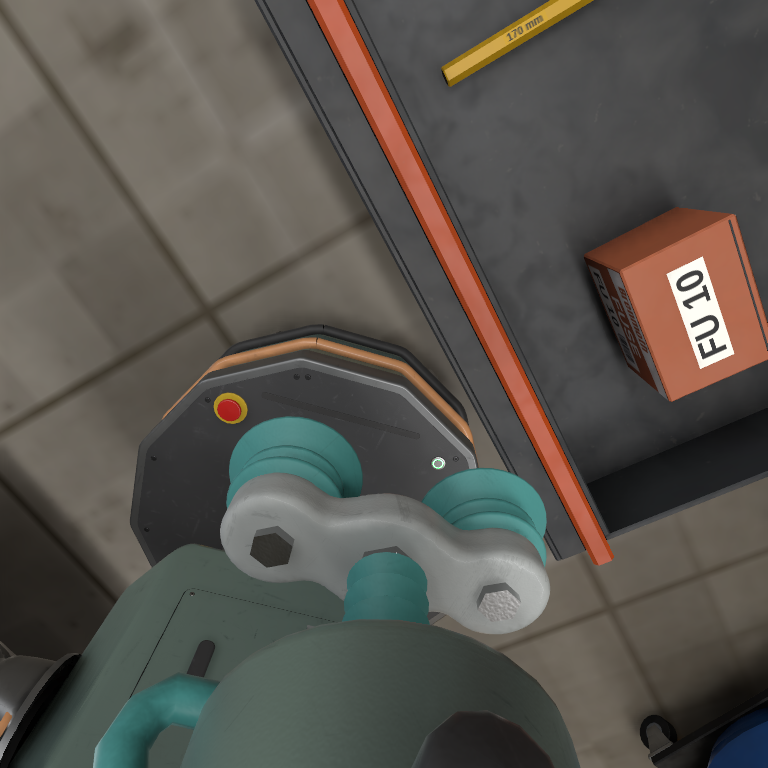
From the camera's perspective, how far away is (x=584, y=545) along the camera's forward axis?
0.39 meters

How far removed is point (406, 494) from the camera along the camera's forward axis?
0.78 meters

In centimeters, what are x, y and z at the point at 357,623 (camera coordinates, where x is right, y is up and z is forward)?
(-0.3, -2.9, 6.3)

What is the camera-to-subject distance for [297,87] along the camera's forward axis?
2.655 feet

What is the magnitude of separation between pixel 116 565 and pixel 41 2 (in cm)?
105.8

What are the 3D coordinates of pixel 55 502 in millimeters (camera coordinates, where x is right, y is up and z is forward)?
(-701, -253, 1114)

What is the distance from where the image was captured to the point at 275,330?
3.140ft

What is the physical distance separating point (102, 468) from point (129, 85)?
71.7 centimetres

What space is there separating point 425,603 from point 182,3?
95.6 cm

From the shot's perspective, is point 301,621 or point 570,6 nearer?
point 570,6

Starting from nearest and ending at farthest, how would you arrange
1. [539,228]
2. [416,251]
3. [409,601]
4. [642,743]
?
[409,601] < [416,251] < [539,228] < [642,743]

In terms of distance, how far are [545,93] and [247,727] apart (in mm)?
389

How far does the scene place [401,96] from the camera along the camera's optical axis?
1.142ft

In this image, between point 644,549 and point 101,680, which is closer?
point 101,680

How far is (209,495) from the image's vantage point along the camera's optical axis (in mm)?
792

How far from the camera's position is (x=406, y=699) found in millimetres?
54

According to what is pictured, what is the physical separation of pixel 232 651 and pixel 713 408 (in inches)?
17.61

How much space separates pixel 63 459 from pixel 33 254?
0.42 m

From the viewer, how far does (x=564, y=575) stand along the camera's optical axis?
1.15 metres

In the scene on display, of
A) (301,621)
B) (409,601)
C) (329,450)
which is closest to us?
(409,601)

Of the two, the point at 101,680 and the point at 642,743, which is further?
the point at 642,743

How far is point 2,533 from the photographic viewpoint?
45.24 inches

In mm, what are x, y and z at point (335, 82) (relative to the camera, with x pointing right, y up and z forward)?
(-26, 163, 283)
